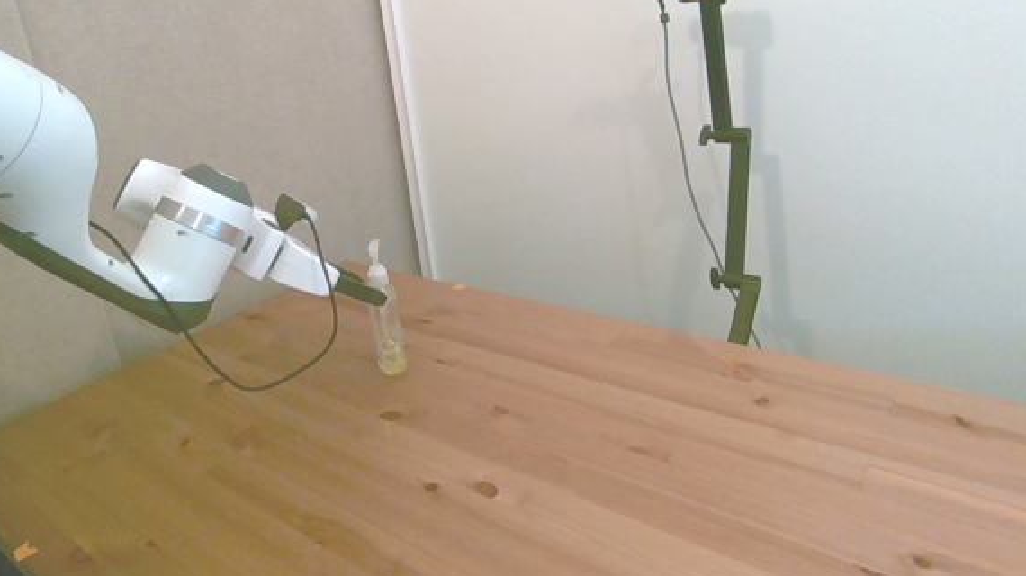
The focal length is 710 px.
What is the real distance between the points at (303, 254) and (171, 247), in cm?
15.6
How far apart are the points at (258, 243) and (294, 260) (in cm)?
4.7
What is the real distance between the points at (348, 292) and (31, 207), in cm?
42.0
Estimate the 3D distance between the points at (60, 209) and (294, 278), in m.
0.297
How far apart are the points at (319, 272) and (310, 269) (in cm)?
1.2
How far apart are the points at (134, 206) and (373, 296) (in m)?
0.317
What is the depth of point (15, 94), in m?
0.529
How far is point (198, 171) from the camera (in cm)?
76.1
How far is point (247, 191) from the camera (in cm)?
78.4
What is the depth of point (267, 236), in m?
0.832
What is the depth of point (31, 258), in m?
0.601
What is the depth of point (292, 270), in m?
0.834
